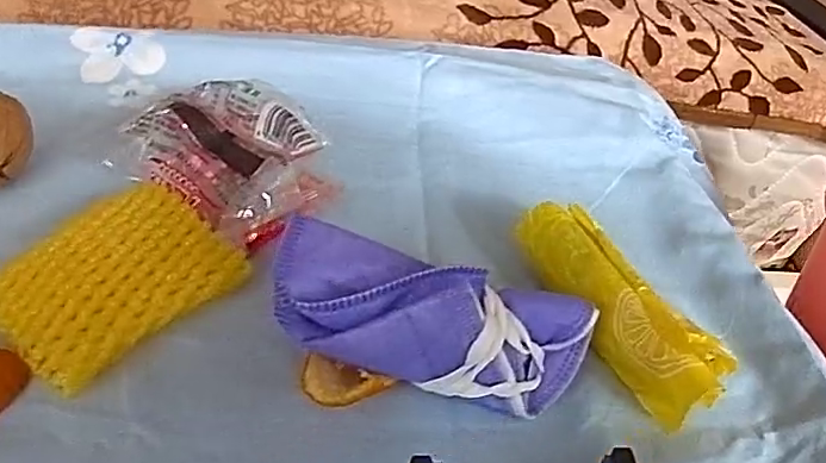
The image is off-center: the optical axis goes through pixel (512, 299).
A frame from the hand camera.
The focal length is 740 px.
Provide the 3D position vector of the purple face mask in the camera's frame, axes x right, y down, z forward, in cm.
(-4.3, 0.3, 18.6)
